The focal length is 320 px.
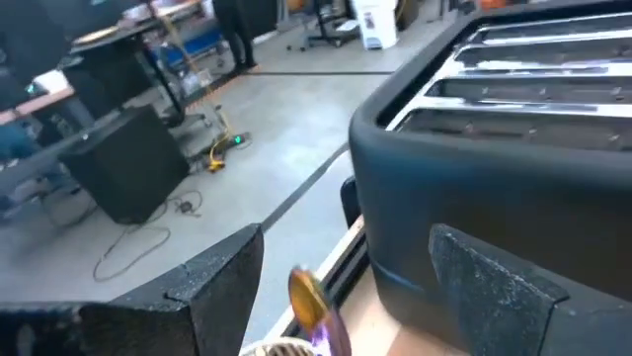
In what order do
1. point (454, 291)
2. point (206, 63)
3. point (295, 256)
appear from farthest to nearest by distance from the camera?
1. point (206, 63)
2. point (295, 256)
3. point (454, 291)

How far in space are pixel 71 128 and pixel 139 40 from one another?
89.5cm

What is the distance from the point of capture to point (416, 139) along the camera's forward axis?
15.2 centimetres

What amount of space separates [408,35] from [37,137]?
11.641ft

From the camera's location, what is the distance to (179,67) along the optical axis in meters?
3.118

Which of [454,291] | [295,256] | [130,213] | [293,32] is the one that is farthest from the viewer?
[293,32]

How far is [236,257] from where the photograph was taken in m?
0.080

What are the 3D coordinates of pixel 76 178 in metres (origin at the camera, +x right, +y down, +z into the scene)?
(-1.439, -0.015, 1.881)

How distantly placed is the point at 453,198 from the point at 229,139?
2641 millimetres

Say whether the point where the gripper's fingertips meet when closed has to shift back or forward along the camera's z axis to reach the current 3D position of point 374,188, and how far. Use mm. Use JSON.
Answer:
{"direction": "forward", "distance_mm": 70}

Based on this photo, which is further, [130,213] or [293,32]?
[293,32]

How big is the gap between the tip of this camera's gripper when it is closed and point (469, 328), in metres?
0.044

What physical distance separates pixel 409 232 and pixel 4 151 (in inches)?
105.51

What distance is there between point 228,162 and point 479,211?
2374mm

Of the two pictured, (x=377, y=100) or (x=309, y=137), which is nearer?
(x=377, y=100)

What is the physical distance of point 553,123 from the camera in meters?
0.155

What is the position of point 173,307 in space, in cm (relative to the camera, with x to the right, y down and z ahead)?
(-2.5, 2.2, 5.5)

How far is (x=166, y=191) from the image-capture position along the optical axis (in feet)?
7.247

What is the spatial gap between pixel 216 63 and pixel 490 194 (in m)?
4.662

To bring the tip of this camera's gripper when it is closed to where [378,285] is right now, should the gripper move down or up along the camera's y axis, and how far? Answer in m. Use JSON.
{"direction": "down", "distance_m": 0.060}

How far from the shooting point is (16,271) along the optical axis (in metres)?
2.004

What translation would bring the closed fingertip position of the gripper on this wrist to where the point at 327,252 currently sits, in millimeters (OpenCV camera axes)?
(28, 298, 1311)

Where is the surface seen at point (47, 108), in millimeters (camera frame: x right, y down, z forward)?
(-1713, -460, 2000)

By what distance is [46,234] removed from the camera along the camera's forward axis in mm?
2262

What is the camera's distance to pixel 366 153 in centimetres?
17.1

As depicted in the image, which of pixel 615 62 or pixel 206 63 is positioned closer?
pixel 615 62

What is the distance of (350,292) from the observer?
0.280 meters
